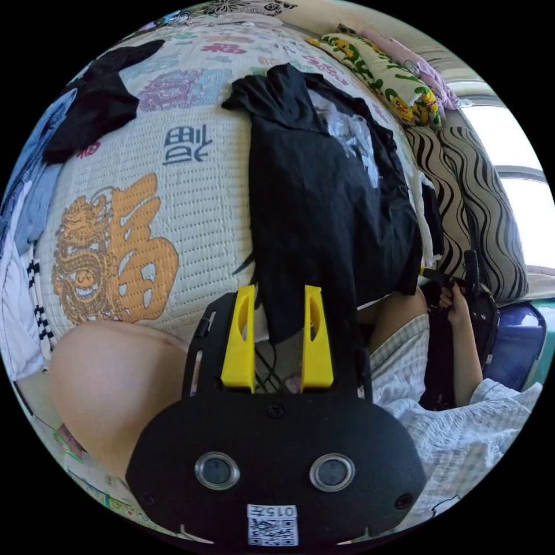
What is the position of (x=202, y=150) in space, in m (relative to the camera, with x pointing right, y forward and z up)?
(-0.112, 0.170, 0.192)

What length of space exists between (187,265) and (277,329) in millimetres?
152

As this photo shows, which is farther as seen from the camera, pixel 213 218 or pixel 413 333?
pixel 413 333

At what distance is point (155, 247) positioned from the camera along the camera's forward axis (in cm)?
16.2

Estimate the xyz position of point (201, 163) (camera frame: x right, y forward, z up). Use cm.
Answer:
(-10.9, 17.3, 16.7)

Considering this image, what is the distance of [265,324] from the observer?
23.7 centimetres

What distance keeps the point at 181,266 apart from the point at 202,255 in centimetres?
3.0

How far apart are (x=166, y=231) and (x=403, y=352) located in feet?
1.80

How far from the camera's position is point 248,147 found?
19.8cm

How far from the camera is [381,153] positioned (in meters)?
0.34

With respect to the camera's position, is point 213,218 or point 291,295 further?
point 291,295

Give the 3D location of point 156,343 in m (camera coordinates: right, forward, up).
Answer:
(-0.161, 0.167, -0.078)

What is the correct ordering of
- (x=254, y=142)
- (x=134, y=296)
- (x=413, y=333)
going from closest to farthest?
1. (x=134, y=296)
2. (x=254, y=142)
3. (x=413, y=333)

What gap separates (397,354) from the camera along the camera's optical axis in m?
0.34

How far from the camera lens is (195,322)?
0.19 m

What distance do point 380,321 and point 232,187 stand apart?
54.0 cm

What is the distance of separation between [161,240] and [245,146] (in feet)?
0.62

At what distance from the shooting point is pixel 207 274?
19.3 centimetres

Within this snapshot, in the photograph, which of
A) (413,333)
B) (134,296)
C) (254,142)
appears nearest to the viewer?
(134,296)

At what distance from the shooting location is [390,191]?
35.8cm

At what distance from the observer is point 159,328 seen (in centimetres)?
16.8

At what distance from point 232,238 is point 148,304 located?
138 millimetres

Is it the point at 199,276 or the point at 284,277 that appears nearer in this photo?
the point at 199,276
